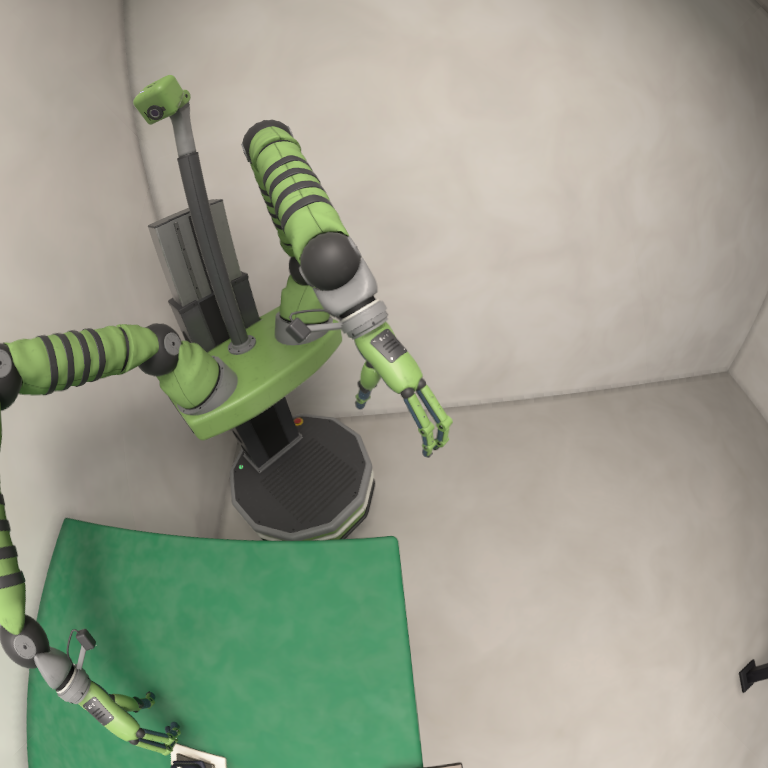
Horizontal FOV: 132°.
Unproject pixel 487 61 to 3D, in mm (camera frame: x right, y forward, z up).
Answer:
(360, 736, 1122)

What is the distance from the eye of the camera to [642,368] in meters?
1.827

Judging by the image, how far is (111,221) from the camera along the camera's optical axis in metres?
0.748

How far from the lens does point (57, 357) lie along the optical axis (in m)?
0.348

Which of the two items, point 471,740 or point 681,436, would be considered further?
point 681,436

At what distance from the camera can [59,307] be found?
57.3 cm

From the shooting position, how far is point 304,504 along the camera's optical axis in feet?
3.981

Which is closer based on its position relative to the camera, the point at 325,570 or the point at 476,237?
the point at 325,570

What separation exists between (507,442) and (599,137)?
5.098 ft

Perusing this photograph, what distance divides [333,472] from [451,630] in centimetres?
80.8

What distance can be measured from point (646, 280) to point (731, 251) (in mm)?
879

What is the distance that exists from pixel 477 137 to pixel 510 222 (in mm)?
377

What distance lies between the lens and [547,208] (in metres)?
1.137

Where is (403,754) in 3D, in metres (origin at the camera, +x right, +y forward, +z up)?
(0.028, 0.262, -0.526)

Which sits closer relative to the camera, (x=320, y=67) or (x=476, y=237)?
(x=320, y=67)

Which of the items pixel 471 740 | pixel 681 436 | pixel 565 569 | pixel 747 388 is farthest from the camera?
pixel 747 388

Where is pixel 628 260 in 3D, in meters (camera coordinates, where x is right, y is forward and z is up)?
(1.232, 1.291, 0.622)

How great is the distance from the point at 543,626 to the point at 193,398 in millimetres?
1464

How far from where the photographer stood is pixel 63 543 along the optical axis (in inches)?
18.58

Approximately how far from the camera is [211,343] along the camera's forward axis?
92.4 cm

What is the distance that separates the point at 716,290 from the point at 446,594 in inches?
98.08

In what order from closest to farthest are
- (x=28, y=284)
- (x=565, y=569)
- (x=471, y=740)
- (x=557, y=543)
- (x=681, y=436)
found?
(x=28, y=284), (x=471, y=740), (x=565, y=569), (x=557, y=543), (x=681, y=436)

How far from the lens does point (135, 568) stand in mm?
467
